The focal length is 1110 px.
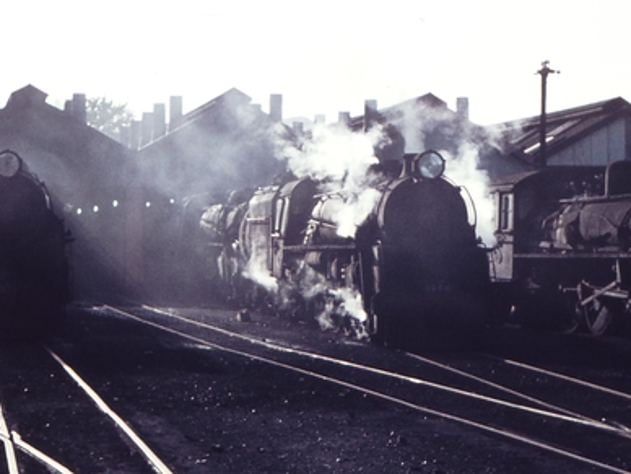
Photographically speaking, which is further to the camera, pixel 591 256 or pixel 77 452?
pixel 591 256

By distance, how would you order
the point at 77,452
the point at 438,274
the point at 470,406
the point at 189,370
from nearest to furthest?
the point at 77,452
the point at 470,406
the point at 189,370
the point at 438,274

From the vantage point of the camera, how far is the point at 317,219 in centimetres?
2188

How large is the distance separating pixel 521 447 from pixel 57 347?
10300 millimetres

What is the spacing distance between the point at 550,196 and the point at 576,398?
39.4 ft

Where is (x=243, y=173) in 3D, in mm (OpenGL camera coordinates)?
(-2654, 2322, -40626)

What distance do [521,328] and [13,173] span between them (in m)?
10.8

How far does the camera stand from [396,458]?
30.6 ft

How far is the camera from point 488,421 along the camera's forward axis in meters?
11.1

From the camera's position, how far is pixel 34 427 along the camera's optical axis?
10.7 metres

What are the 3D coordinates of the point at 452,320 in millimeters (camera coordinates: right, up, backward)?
(2221, -1342, -17882)

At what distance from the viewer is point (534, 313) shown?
76.2 ft

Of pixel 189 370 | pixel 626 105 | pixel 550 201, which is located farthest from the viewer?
pixel 626 105

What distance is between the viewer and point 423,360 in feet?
53.2

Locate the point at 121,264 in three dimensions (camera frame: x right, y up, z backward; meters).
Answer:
(-6.71, -0.96, -38.17)

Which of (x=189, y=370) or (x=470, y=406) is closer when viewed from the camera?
(x=470, y=406)

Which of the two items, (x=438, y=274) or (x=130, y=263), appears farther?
(x=130, y=263)

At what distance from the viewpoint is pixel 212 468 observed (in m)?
8.98

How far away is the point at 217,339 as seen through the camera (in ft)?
64.7

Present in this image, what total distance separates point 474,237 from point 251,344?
4173 mm

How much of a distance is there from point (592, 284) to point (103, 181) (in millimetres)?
25147

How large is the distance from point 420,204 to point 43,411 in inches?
331

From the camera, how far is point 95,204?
136 feet
